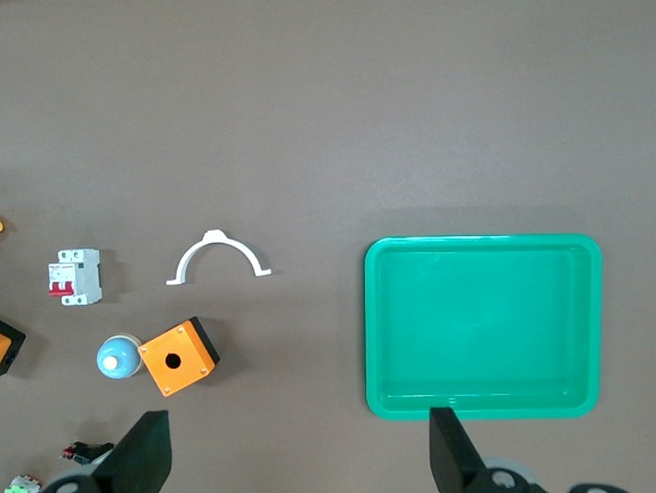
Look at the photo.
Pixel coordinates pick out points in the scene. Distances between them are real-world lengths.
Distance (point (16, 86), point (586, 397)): 935 millimetres
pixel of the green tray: (484, 323)
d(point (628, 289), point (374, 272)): 371 millimetres
